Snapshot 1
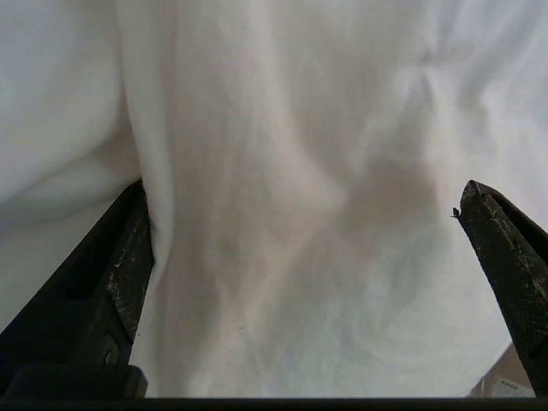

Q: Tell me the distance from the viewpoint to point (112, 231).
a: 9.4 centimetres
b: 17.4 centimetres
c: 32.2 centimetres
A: a
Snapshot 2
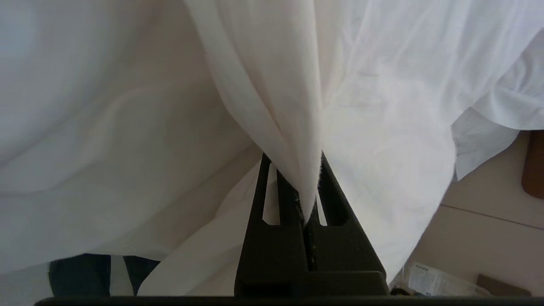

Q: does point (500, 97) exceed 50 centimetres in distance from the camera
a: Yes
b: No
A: b
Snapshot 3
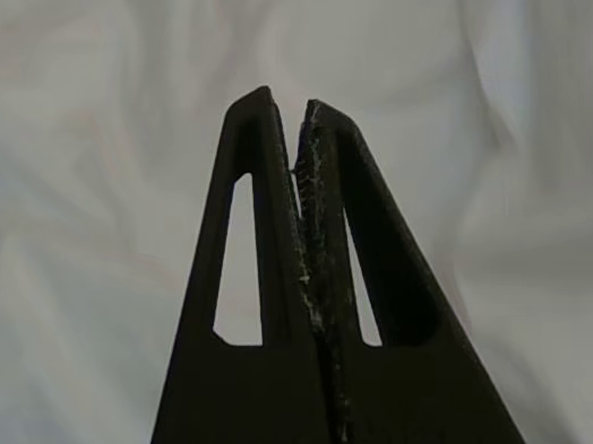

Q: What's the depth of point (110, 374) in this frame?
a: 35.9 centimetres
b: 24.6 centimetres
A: a
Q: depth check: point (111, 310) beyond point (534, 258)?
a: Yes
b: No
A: a
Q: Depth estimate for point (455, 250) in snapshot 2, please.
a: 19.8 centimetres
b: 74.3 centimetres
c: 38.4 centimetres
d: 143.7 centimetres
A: b
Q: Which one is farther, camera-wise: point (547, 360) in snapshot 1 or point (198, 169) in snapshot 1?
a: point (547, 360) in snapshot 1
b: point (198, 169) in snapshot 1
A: b
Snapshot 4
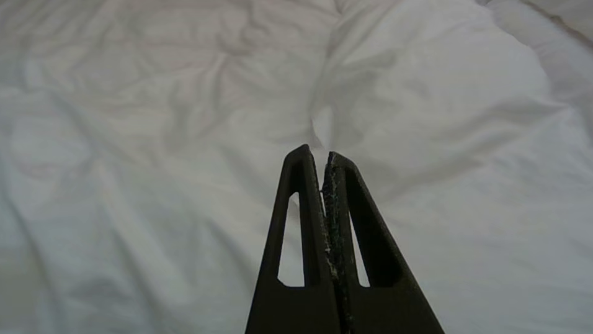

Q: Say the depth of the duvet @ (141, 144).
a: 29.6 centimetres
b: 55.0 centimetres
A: b
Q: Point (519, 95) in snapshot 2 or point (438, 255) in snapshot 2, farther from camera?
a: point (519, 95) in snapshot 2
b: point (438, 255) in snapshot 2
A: b
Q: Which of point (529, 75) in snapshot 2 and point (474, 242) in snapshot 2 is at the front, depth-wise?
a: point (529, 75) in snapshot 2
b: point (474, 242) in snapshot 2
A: a
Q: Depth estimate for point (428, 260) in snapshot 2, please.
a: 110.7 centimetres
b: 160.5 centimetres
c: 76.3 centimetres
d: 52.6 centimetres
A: c
